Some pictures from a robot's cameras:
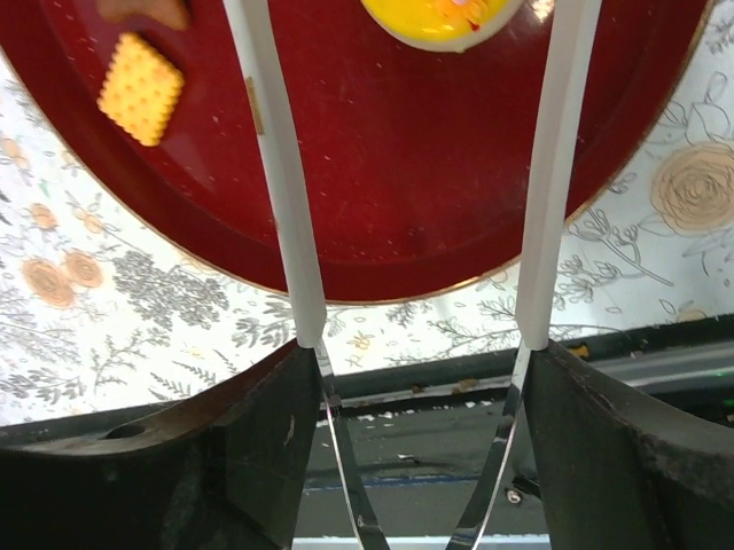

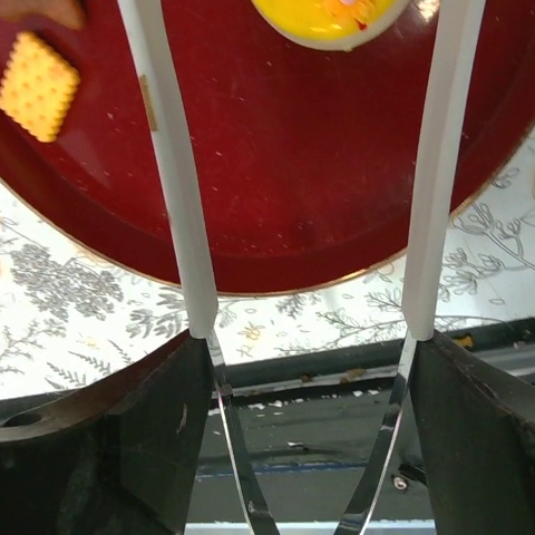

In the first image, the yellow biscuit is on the left.
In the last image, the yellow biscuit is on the left.
